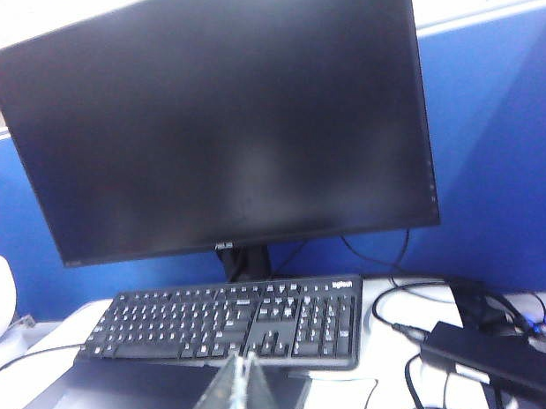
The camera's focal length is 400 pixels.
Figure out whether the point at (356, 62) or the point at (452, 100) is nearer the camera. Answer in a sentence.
That's the point at (356, 62).
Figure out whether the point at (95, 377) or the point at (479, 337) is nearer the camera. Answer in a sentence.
That's the point at (479, 337).
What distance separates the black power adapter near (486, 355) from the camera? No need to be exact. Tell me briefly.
Roughly 43 centimeters.
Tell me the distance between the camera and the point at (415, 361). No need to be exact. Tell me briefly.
About 47 centimeters from the camera.
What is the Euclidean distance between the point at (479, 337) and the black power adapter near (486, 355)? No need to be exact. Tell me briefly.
Looks like 3 centimeters.
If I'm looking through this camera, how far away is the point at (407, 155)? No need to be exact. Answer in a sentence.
That's 49 centimeters.
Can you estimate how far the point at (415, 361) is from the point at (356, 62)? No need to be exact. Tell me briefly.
Close to 36 centimeters.
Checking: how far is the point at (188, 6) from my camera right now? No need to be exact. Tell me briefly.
Maybe 50 centimeters.
